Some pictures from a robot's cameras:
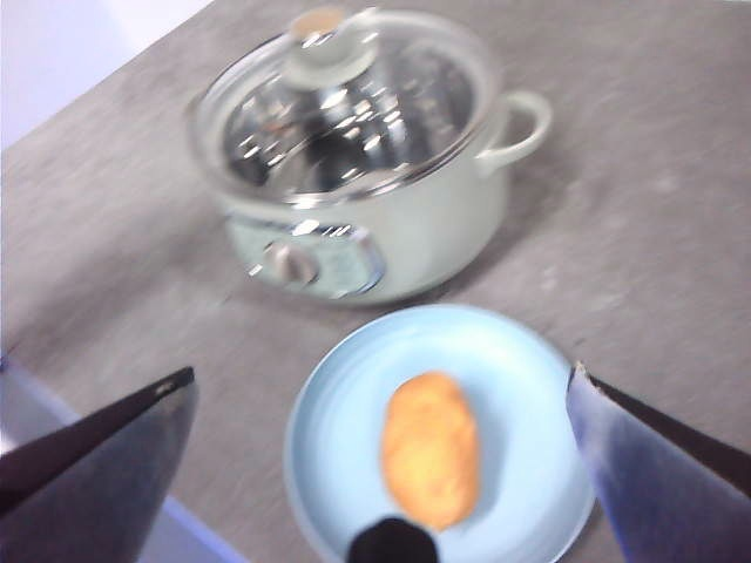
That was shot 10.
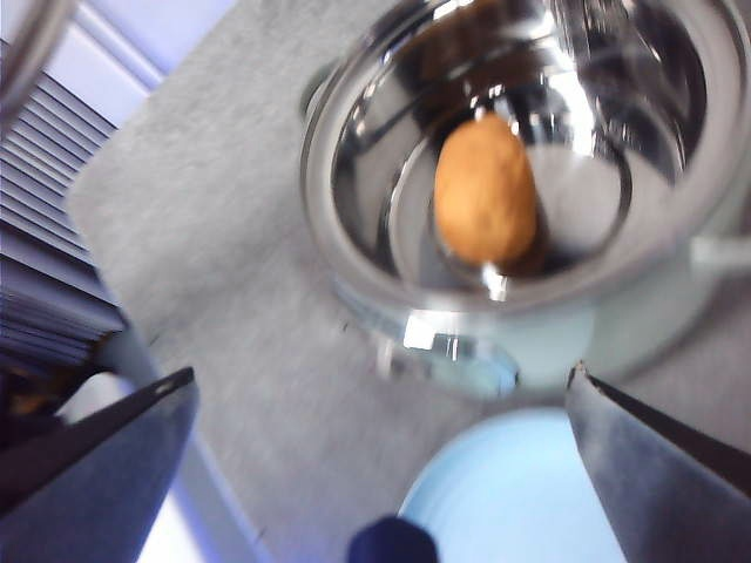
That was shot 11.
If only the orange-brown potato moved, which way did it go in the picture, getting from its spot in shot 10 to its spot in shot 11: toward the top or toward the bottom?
toward the top
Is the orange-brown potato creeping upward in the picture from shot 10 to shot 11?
yes
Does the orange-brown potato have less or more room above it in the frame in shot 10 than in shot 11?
more
